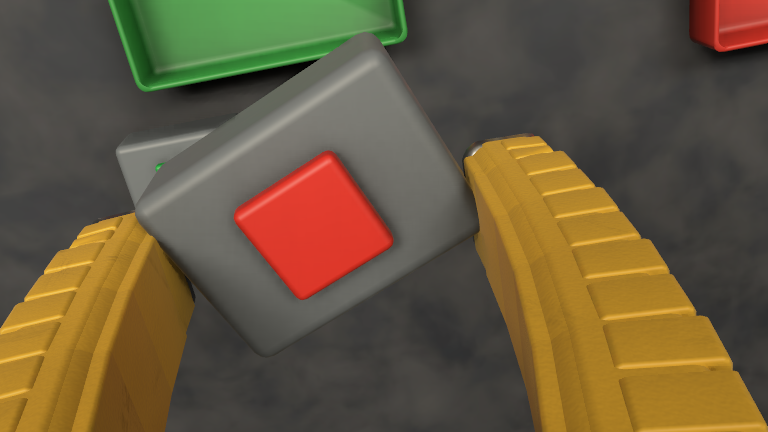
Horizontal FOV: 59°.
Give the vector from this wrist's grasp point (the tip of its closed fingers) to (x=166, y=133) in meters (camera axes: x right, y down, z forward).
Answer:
(-0.102, -0.048, 0.199)

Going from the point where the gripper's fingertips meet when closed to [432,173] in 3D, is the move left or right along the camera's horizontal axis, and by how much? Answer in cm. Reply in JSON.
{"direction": "right", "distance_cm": 2.5}

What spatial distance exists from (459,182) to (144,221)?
0.070 meters

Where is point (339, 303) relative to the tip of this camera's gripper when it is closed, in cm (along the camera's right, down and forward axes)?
(0.4, 1.7, -0.7)

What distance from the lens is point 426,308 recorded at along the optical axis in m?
0.449

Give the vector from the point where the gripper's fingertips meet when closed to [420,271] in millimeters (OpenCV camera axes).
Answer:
(38, 31, 269)

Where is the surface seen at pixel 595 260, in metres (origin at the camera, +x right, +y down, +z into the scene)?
(0.032, 0.007, 0.104)

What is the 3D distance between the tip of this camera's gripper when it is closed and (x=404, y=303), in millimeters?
284

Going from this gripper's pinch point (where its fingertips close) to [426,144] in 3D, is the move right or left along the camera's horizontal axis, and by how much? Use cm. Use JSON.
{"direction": "right", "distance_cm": 2.4}

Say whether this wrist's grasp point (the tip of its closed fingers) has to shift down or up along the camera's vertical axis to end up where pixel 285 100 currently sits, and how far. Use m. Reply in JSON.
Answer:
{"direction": "up", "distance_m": 0.029}

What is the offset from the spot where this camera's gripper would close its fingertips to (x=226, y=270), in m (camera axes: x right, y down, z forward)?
(-0.021, 0.008, -0.013)

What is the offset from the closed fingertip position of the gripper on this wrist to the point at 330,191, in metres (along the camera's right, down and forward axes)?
(0.003, -0.009, -0.024)

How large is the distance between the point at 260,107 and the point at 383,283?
50 mm

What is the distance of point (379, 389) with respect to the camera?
1.551ft

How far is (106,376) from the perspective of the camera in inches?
4.14

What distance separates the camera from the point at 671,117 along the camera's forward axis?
40.7cm

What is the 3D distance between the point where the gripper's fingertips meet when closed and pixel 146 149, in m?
0.225

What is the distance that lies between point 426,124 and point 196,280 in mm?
63

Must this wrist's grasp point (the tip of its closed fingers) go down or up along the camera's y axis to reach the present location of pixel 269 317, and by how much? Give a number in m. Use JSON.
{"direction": "down", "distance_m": 0.020}

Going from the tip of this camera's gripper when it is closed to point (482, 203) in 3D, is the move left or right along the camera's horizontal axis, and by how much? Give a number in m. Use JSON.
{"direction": "right", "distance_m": 0.035}
